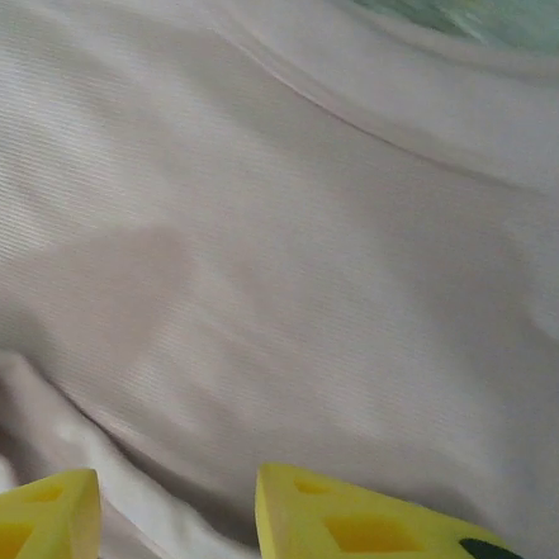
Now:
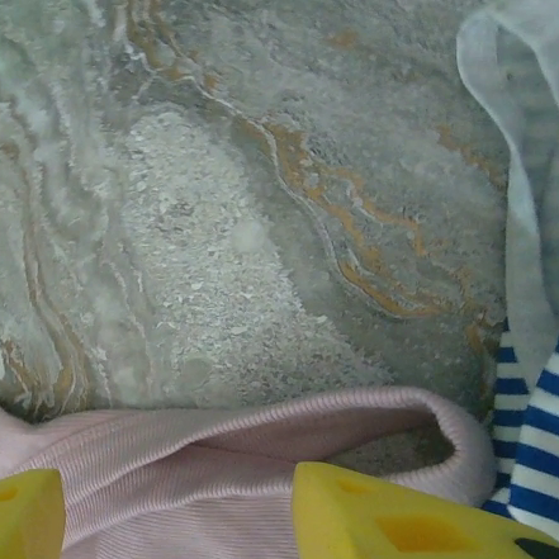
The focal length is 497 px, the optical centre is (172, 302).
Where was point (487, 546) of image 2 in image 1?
on the gripper
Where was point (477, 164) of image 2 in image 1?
out of view
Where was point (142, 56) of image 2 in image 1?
out of view
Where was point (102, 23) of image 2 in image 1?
out of view
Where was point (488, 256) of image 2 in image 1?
out of view
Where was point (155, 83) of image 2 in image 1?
out of view
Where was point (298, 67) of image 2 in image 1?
out of view
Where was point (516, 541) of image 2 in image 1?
on the gripper
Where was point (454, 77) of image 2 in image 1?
out of view
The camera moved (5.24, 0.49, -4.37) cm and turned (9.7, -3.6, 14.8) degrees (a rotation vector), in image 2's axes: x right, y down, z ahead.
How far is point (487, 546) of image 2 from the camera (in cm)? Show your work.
In image 1: it moves with the camera, so can't triangulate
Depth by eye ~ 6.2 cm
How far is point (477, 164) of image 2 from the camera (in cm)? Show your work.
In image 1: out of view, so can't triangulate
Depth by eye ~ 15.5 cm
